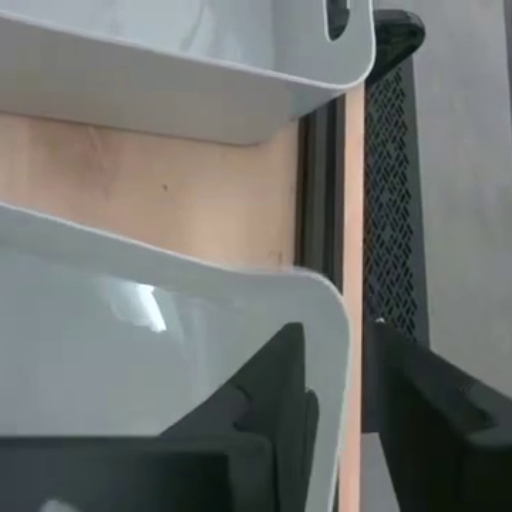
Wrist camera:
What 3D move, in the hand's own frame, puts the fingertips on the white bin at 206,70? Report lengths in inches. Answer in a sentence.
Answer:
The gripper should go 1.6 inches to the left, 2.4 inches up and 3.2 inches forward.
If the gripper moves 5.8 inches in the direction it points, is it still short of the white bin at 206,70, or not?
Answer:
no
